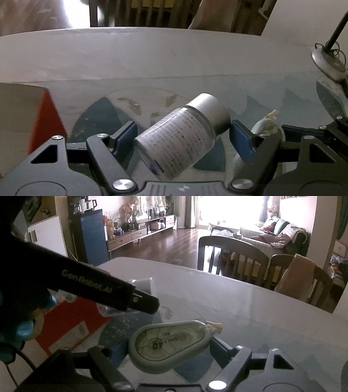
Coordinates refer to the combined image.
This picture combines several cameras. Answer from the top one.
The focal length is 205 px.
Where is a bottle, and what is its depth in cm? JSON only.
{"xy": [182, 139], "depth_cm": 12.4}
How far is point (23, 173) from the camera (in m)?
0.053
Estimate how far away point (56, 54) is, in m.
0.376
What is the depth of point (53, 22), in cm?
172.1
